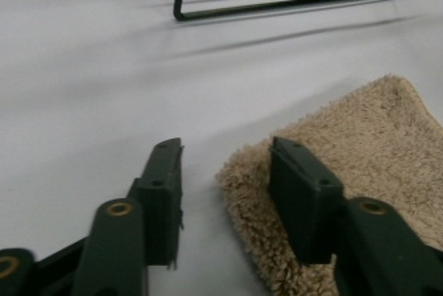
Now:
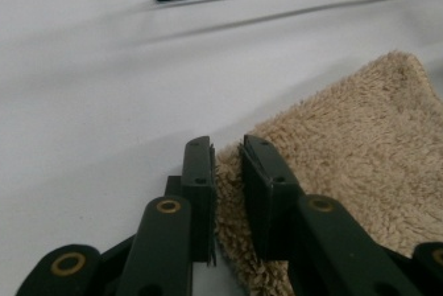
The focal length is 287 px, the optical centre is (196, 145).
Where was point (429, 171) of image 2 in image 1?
[420, 182]
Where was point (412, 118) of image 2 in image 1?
[407, 133]
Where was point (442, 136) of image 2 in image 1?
[433, 151]
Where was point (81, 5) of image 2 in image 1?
[109, 23]
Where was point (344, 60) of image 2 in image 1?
[344, 78]
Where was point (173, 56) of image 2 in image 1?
[191, 71]
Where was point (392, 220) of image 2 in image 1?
hidden
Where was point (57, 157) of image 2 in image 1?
[91, 159]
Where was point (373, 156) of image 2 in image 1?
[371, 168]
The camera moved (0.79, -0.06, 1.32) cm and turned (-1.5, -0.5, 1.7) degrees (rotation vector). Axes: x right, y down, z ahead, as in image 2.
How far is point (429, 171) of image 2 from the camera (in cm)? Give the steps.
Match in image 1: (420, 182)
Lens distortion: small
Without the rotation = (420, 182) rotated by (1.5, 0.5, -1.7) degrees = (424, 168)
Shift in x = 424 − 429 = -5 px, too small to triangulate
Depth by eye ≈ 11.1 cm
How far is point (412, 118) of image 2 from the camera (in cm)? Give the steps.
Match in image 1: (407, 133)
Lens distortion: small
Without the rotation = (407, 133) rotated by (1.5, 0.5, -1.7) degrees = (411, 119)
Shift in x = 411 − 412 = -1 px, too small to triangulate
Depth by eye ≈ 12.3 cm
